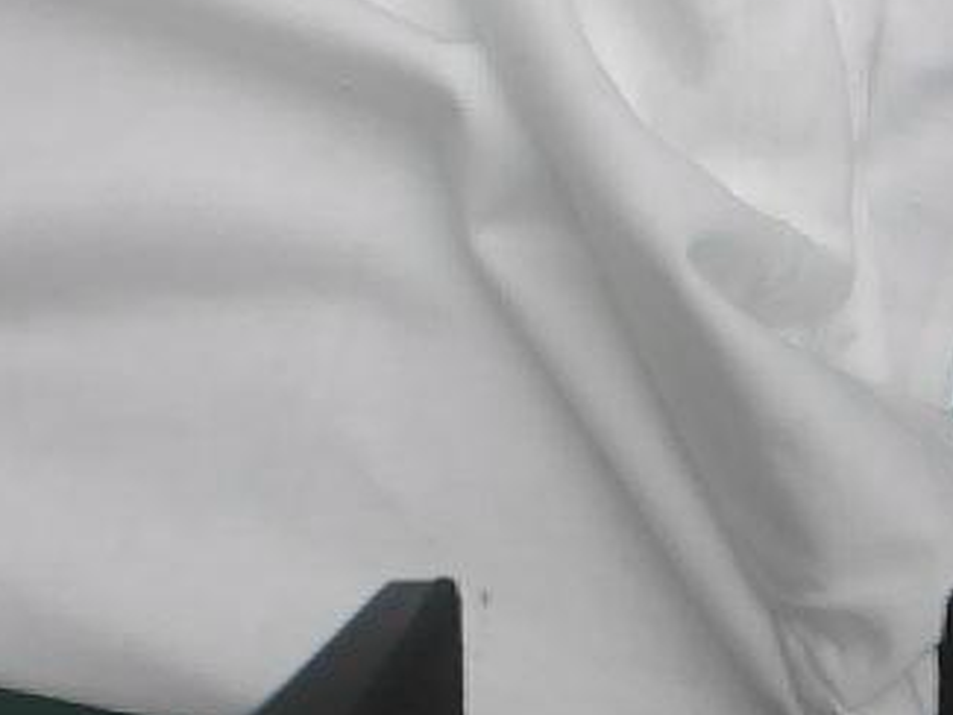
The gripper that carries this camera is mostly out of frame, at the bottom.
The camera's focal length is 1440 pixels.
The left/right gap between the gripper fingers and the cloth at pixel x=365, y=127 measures six centimetres left.
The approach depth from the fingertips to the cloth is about eighteen centimetres.
